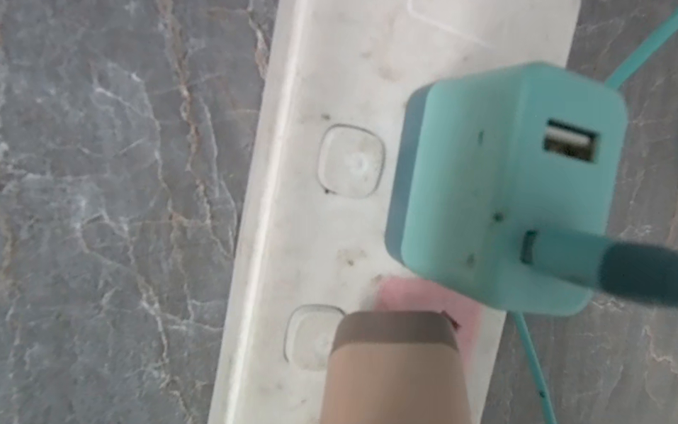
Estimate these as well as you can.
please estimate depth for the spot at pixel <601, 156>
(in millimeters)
Around 82 millimeters.
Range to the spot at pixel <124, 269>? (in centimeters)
Around 13.3 centimeters.
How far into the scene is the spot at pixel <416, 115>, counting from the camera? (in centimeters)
Around 11.1 centimeters.
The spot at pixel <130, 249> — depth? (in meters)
Around 0.133 meters.
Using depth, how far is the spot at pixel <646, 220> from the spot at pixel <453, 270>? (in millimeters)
Around 152 millimeters.
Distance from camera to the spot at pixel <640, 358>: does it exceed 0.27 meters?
No.
